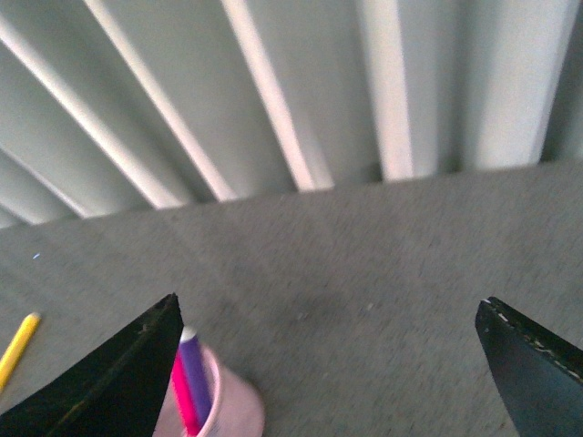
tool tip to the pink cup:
23.9 cm
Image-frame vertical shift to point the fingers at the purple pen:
down
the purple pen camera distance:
27.4 cm
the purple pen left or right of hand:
left
